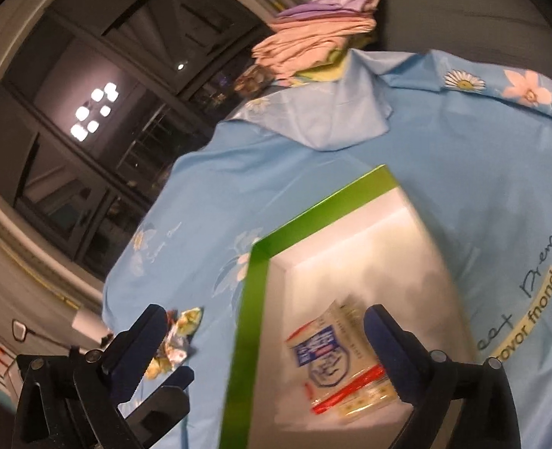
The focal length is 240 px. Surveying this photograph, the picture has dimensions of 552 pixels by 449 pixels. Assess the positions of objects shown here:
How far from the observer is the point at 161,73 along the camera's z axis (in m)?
0.938

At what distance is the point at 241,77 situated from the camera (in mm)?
539

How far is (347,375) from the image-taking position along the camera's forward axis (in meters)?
0.151

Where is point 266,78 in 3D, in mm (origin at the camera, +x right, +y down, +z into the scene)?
(-20, -373, 520)

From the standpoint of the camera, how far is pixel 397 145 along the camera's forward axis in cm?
34.7

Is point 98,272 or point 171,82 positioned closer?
point 171,82

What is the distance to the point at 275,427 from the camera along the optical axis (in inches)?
6.69

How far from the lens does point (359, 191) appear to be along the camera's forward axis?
24.8 centimetres

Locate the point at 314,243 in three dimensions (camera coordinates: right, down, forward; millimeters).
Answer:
(50, 24, 302)

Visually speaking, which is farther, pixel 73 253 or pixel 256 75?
pixel 73 253

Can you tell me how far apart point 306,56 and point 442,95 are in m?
0.315

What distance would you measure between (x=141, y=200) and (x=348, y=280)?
124.2cm

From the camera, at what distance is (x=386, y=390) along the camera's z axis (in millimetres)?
132

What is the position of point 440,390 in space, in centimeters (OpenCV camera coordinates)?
(5.0, 4.8, 4.4)

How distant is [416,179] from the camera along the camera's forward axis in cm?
27.4

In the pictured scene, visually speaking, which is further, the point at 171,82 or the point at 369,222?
the point at 171,82

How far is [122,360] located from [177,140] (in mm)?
1280

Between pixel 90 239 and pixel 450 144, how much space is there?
66.35 inches

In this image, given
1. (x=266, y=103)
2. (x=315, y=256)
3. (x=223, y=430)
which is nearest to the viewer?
(x=223, y=430)

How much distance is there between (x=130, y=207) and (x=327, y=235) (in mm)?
1265

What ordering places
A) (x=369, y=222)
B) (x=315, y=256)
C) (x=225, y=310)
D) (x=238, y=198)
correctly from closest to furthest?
(x=369, y=222)
(x=315, y=256)
(x=225, y=310)
(x=238, y=198)

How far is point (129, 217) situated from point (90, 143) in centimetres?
51.0

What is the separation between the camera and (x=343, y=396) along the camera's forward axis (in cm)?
14.6
